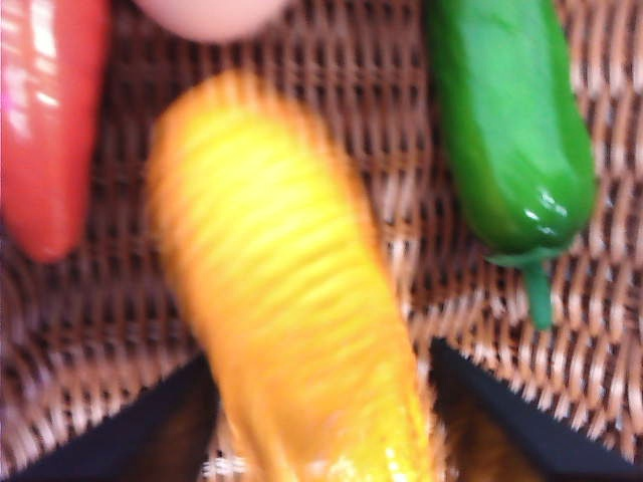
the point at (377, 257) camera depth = 10 cm
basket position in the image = (341, 60)
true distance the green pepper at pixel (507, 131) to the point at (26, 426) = 14 cm
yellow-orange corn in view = Yes
